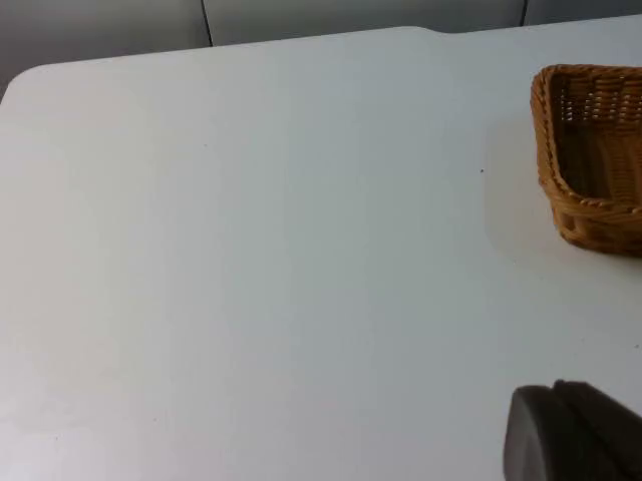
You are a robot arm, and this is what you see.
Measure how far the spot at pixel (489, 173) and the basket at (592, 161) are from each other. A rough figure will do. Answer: I get 9 cm.
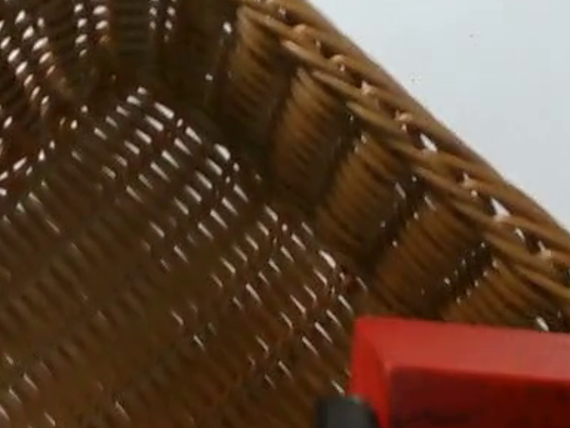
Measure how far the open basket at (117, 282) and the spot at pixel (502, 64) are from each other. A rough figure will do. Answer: I get 22 cm.
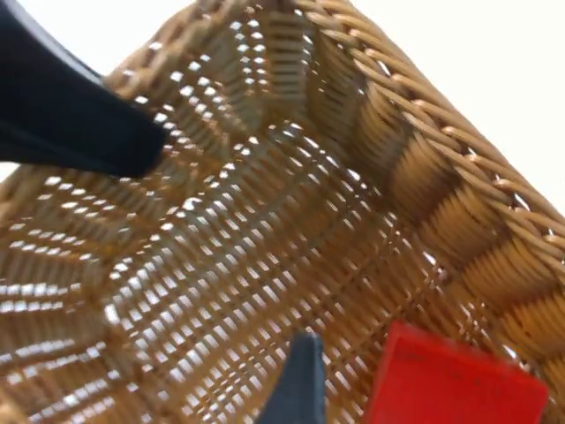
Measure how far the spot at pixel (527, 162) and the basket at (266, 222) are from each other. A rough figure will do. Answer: I get 18 cm.
